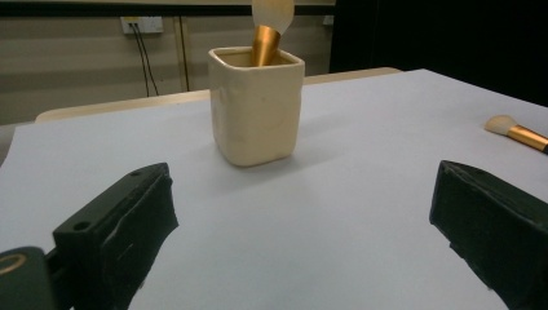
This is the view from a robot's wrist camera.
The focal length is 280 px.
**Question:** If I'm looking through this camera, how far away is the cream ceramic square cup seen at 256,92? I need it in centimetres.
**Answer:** 25.6

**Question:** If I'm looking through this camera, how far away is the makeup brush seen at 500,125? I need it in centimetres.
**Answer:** 40.4

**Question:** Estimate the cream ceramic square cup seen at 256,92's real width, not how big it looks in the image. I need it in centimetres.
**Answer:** 9.5

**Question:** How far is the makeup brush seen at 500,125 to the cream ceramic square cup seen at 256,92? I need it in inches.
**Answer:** 14.8

